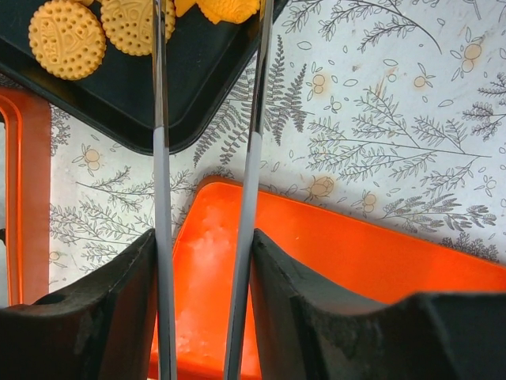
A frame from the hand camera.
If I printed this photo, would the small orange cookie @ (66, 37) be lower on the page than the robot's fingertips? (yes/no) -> No
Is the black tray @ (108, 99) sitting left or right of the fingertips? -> Left
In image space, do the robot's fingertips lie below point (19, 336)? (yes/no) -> No
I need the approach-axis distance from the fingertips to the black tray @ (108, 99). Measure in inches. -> About 5.0 in
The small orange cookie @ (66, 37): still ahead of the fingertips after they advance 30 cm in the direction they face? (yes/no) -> No
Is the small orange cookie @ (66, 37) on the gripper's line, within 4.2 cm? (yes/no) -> No
